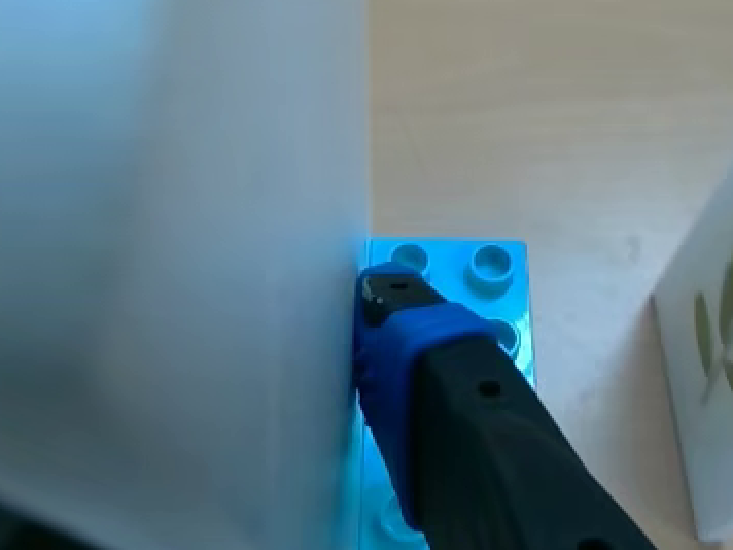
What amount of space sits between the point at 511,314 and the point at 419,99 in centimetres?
9.7

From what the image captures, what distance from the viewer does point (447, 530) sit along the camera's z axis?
9.2 centimetres

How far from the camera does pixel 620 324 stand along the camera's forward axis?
0.197 metres

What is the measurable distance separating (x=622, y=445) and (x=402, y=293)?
0.092 m

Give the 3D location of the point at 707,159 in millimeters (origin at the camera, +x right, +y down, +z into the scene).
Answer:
(95, -32, 220)

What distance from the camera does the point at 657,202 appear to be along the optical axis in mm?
214

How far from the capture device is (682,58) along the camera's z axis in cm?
23.7

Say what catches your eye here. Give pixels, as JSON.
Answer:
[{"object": "card", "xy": [153, 178]}, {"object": "cyan brick", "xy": [462, 293]}]

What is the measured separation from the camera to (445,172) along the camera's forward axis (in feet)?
0.723

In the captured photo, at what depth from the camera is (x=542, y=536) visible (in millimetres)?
65

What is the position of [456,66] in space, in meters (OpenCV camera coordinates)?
(0.027, -0.062, 0.238)

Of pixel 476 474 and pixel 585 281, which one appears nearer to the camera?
pixel 476 474

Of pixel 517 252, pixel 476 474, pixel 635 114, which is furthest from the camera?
pixel 635 114

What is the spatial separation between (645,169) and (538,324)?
58 millimetres

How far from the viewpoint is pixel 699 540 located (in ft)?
0.566

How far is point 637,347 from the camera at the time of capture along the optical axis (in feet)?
0.637

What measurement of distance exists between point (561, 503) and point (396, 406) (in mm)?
37

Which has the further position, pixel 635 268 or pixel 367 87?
pixel 367 87
